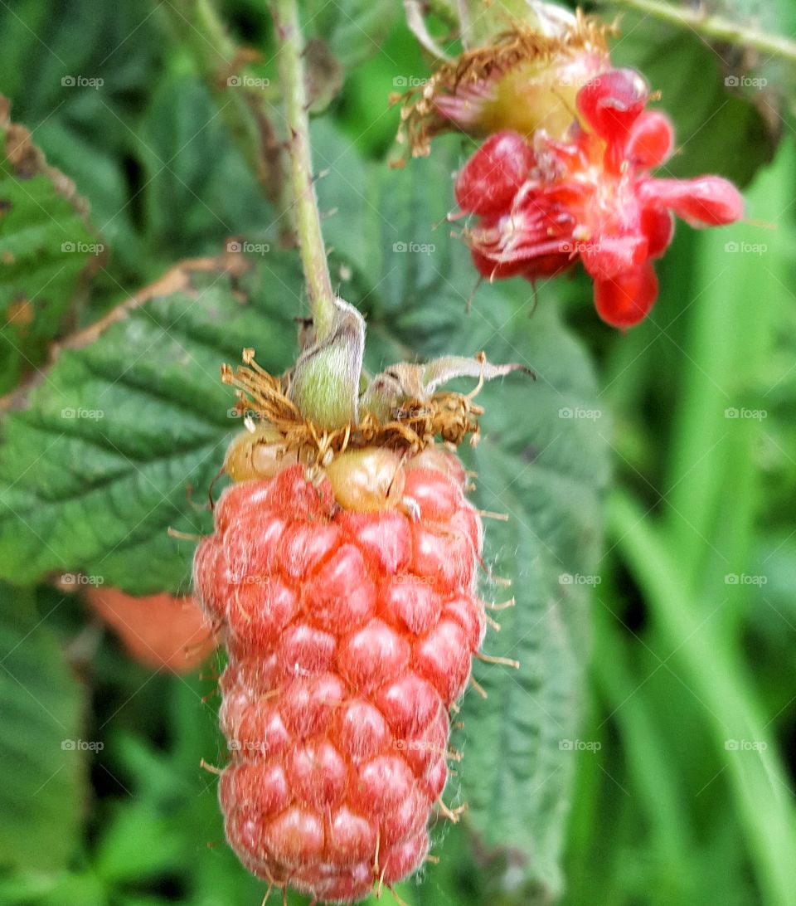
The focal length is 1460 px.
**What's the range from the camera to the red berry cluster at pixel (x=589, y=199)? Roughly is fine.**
11 centimeters.

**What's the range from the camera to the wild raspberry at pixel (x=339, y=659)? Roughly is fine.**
9 centimeters.

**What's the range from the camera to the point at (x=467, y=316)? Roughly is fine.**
13 centimeters.

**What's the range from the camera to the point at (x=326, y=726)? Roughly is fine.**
9 centimeters.

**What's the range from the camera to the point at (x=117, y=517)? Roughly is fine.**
12 centimeters.

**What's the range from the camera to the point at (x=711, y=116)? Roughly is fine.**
13 centimeters.

